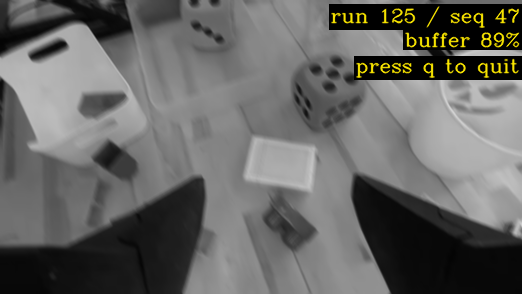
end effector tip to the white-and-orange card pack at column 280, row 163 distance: 25.5 cm.
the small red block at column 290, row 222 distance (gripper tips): 22.3 cm.
